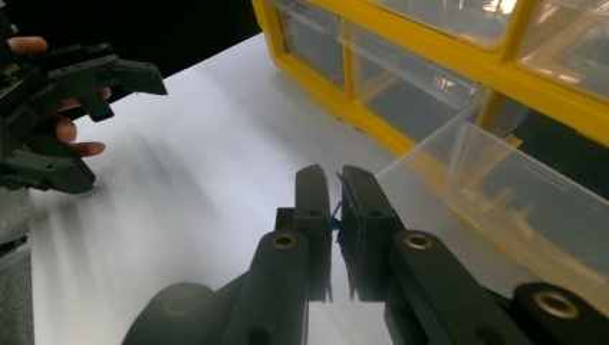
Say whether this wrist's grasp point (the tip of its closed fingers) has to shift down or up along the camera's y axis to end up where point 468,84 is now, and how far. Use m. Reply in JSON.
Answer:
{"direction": "up", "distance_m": 0.053}

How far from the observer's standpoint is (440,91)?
177mm

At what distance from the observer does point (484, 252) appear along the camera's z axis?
21.1 cm

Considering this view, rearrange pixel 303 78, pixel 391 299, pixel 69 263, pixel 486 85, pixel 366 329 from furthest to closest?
pixel 303 78
pixel 69 263
pixel 366 329
pixel 486 85
pixel 391 299

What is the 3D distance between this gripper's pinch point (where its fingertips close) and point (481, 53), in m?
0.111

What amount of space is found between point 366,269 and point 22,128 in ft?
0.801

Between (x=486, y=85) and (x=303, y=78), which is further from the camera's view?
(x=303, y=78)

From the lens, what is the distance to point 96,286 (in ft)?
0.793

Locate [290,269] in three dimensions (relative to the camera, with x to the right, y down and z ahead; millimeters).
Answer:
(-3, 19, 61)

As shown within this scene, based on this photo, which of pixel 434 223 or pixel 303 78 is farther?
pixel 303 78

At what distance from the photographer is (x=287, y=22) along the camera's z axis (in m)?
0.321

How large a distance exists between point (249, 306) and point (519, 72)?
0.511 feet

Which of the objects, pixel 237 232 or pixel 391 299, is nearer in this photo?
pixel 391 299

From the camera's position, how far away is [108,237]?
0.883 feet

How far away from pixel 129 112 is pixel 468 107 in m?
0.372

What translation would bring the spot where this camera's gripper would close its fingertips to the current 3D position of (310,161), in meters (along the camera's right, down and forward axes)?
(-0.003, -0.016, 0.174)

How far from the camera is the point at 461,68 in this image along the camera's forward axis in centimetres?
16.2

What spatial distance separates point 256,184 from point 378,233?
0.214 metres

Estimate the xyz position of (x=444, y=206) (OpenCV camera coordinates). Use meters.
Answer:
(0.107, 0.026, 0.237)

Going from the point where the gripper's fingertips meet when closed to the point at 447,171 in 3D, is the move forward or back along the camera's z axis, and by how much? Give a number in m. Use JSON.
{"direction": "forward", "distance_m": 0.074}

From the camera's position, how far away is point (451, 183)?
19.6cm

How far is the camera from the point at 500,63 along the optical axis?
14.6 cm

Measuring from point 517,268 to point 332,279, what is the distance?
121mm

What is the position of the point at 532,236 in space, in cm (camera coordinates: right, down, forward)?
(13.1, 3.7, 17.8)

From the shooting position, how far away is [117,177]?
1.026ft

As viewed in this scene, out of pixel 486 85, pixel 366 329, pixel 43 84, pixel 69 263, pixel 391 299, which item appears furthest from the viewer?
pixel 69 263

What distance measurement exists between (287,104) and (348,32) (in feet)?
0.422
